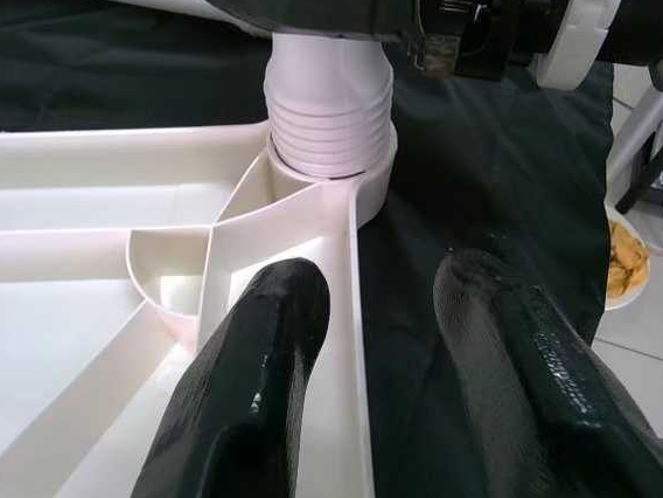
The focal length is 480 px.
Out of point x=175, y=407 and point x=421, y=236, which one is the farther away? -> point x=421, y=236
Out of point x=444, y=281 and point x=161, y=351, which one is the farther away? -> point x=161, y=351
Out of point x=304, y=202 and point x=230, y=180, which one is the farther away? -> point x=230, y=180
Range to point x=6, y=103? Give it in inches. -> roughly 10.2 inches
Tell me the distance between point x=444, y=281 and point x=230, y=180. Give it in inches. -> roughly 5.8 inches
Point x=304, y=202 is how far from point x=6, y=103? Give it in inches. -> roughly 7.6 inches
